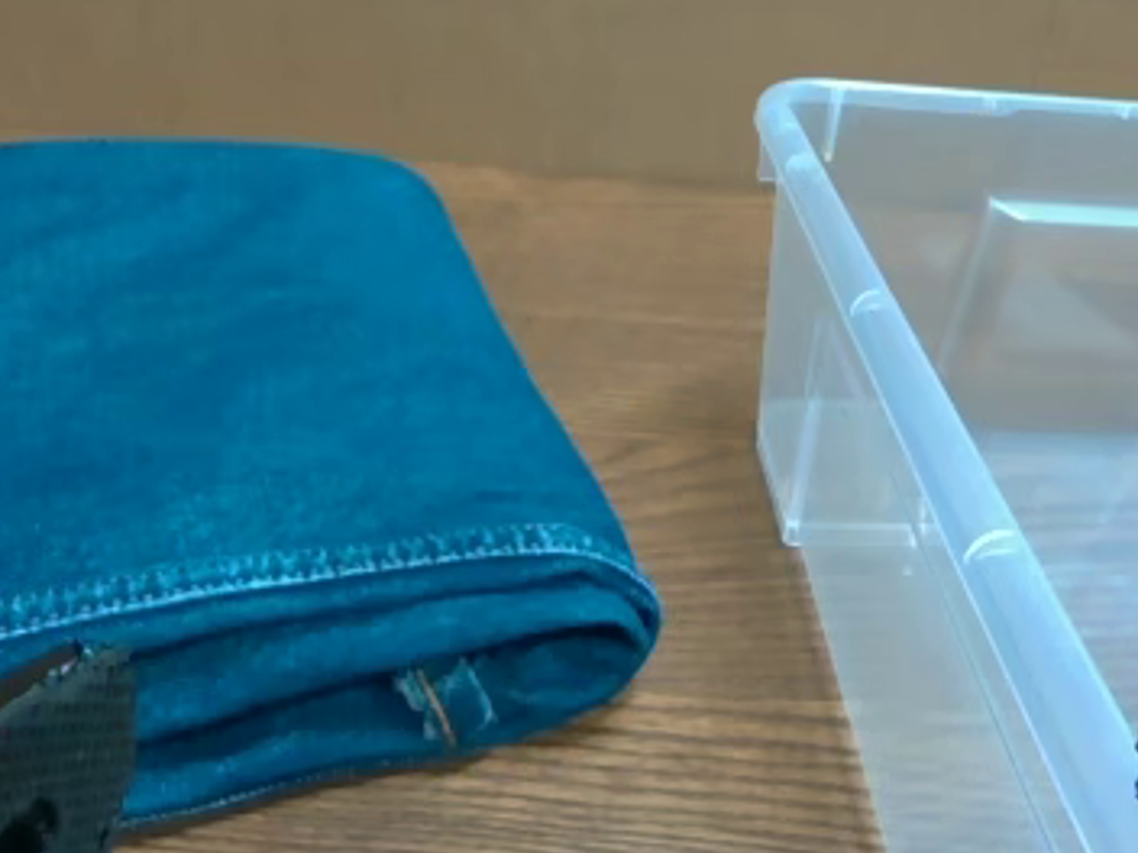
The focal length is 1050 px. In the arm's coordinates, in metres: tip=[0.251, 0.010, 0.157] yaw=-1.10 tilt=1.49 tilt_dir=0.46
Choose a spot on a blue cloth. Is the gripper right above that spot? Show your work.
Blue cloth: pixel (195, 447)
Where the gripper would land: below the picture
Offset right in the picture ≈ -0.111 m
Offset up in the picture ≈ 0.169 m
Picture right, in the arm's axes = (cos(yaw), sin(yaw)) = (cos(-1.10), sin(-1.10)) = (0.454, -0.891)
Picture up, in the arm's axes = (-sin(yaw), cos(yaw)) = (0.891, 0.454)
Move = offset right × picture right + offset up × picture up = -0.111 × (0.454, -0.891) + 0.169 × (0.891, 0.454) = (0.100, 0.176) m
Goal = tip + move = (0.251, 0.010) + (0.100, 0.176) = (0.351, 0.186) m
Distance to move = √(0.100² + 0.176²) = 0.202 m
Lined up (within 0.02 m)? 0.202 ≥ 0.02, so no
